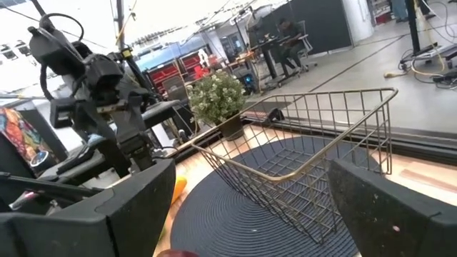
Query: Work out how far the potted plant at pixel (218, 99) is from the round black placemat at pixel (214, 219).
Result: 36.6 cm
